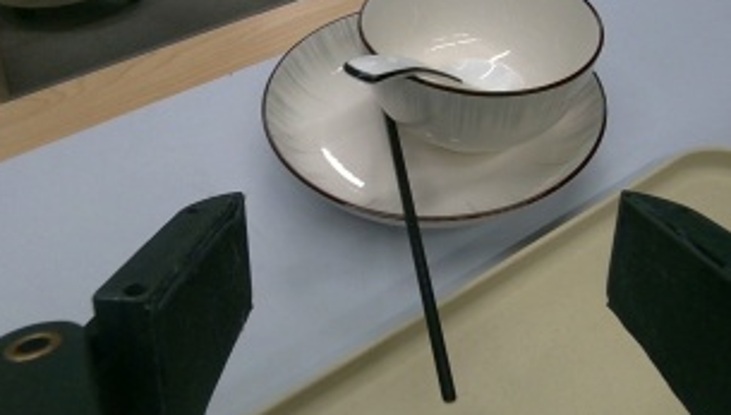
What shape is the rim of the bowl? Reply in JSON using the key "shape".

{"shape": "round"}

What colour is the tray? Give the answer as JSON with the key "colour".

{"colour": "beige"}

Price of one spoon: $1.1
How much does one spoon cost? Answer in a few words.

$1.1 per spoon

What's the camera depth reading for the point at <626, 308>? Tell me briefly.

Estimated at 4in.

Is the saucer at <312, 142> nearer the camera than the white spoon at <396, 73> is?

Nope

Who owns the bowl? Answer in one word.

Unknown

